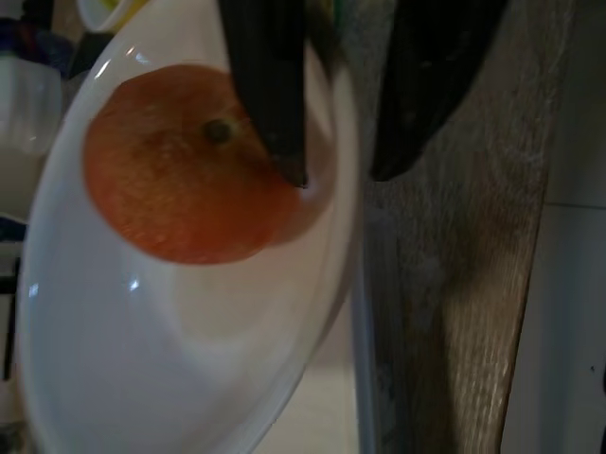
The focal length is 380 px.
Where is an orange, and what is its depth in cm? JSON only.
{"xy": [175, 179], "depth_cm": 9.9}
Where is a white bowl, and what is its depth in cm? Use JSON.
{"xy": [189, 331], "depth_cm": 16.1}
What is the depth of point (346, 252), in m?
0.08
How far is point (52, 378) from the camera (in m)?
0.16
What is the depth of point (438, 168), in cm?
17.5
